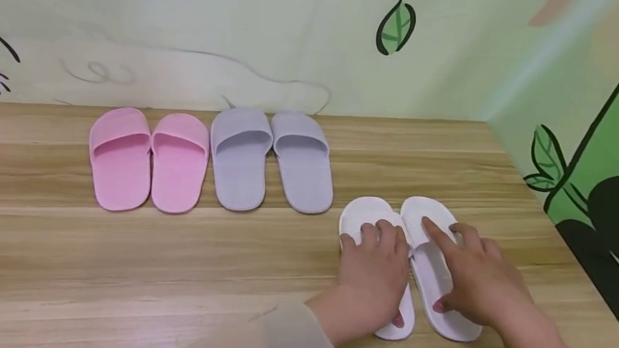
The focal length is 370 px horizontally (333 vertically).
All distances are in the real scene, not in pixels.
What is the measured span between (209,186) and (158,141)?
12.7cm

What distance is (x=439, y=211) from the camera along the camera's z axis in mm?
623

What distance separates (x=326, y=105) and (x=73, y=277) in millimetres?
533

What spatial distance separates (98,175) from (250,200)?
0.809 feet

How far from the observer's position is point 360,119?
772mm

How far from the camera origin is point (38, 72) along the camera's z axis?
562mm

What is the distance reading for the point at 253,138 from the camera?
64.4 cm

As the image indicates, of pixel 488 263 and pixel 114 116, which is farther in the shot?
pixel 114 116

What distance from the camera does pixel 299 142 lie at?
2.170ft

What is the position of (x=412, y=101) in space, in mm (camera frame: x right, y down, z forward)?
(201, -159, 748)

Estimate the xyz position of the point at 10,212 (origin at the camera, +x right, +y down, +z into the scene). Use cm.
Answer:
(-42.9, 6.3, 49.4)

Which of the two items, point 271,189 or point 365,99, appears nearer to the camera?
point 271,189

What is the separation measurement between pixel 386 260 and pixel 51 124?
60.5 centimetres

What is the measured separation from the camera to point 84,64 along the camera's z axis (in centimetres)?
55.5

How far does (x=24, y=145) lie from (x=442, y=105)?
0.768 meters

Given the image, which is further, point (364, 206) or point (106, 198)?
point (364, 206)

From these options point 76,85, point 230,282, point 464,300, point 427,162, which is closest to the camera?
point 464,300

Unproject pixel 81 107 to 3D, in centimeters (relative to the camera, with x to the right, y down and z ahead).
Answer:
(-43.1, -13.8, 65.1)

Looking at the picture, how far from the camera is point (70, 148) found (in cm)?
58.3

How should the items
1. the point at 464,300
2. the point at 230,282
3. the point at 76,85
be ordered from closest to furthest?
the point at 464,300, the point at 230,282, the point at 76,85

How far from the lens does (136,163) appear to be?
1.898ft

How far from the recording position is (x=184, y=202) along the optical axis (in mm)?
562

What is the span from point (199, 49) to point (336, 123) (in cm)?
31.3
